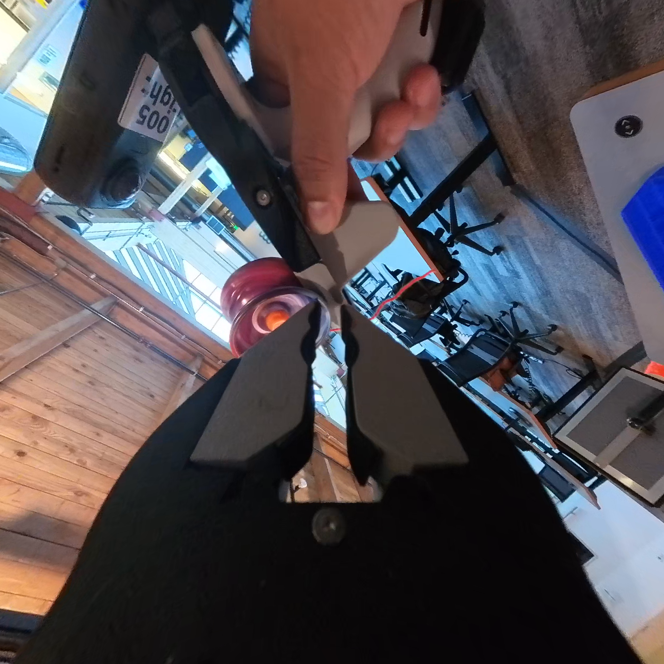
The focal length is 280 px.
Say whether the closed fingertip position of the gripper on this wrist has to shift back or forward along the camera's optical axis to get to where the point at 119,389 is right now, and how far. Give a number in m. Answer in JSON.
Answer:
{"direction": "forward", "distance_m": 2.729}

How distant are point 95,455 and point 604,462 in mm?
3076

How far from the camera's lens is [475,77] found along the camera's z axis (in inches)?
54.15

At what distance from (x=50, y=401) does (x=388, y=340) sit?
10.556 feet

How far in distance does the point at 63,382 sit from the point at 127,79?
10.976ft

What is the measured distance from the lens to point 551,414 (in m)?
2.689

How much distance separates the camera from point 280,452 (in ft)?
0.222

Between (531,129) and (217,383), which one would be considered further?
(531,129)

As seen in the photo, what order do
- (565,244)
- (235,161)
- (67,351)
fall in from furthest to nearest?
(67,351), (565,244), (235,161)

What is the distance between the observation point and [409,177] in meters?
2.501

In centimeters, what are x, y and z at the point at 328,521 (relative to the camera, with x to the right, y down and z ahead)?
(-0.1, 3.5, 5.2)

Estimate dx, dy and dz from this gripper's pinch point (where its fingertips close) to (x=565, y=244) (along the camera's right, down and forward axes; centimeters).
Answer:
(146.4, -53.4, 159.3)

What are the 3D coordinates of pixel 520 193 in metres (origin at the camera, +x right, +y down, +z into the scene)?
(1.157, -0.849, 1.711)

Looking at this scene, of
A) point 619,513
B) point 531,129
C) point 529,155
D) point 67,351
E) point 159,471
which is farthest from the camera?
point 619,513

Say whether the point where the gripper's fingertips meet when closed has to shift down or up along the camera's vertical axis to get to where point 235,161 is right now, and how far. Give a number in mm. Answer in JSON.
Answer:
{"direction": "up", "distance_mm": 51}

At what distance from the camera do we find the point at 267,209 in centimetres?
11.6

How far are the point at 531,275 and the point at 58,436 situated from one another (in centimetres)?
389.9

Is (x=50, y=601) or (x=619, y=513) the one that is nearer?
(x=50, y=601)

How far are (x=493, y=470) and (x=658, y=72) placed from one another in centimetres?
61.9

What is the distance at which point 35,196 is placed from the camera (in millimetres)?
3035

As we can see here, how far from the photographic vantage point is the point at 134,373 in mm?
3193

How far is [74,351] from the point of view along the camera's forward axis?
2810 mm

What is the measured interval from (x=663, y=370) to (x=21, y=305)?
16.001ft

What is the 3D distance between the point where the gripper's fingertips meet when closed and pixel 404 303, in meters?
2.152

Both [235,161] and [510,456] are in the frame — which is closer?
[510,456]

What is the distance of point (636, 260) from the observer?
23.32 inches

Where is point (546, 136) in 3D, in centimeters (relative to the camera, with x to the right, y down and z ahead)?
(102.7, -93.8, 133.3)
